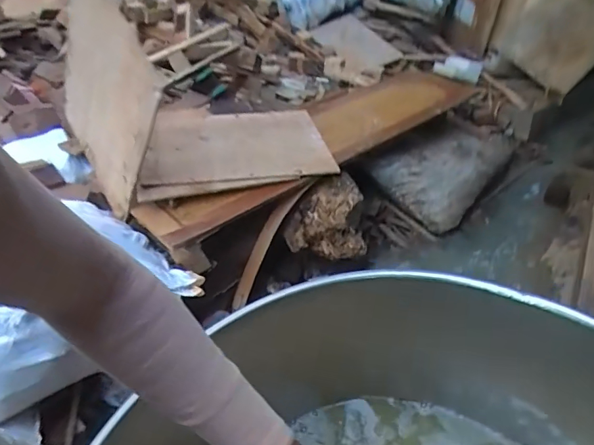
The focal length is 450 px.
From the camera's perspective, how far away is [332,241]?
164.7 centimetres

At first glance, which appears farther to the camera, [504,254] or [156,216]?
[504,254]

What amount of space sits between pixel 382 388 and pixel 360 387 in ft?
0.178

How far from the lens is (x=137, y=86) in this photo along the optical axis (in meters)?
1.158

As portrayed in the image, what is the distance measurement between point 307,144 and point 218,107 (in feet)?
1.855

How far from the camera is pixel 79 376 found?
1.171m

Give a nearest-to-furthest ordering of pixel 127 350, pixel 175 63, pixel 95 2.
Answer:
1. pixel 127 350
2. pixel 95 2
3. pixel 175 63

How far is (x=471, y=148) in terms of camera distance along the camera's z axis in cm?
217.2

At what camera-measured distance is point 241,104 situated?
202.6 cm

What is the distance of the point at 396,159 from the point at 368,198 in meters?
0.223

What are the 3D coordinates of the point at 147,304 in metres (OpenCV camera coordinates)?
(-0.121, 0.067, 0.374)

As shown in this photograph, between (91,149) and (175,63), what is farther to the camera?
(175,63)

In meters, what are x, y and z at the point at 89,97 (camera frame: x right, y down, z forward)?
(-0.625, -0.379, 1.403)

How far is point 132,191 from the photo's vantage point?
139.7 cm

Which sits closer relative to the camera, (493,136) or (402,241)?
(402,241)

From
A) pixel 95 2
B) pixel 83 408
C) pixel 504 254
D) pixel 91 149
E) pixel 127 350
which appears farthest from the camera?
pixel 504 254

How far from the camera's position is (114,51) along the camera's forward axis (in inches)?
46.59

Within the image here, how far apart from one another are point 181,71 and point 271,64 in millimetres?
682

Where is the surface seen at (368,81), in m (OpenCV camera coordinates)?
(0.362, -0.712, 2.231)

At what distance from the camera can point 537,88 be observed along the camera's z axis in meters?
2.416

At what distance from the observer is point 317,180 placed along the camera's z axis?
1582 mm

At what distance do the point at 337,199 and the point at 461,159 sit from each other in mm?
734

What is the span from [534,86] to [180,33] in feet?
6.604
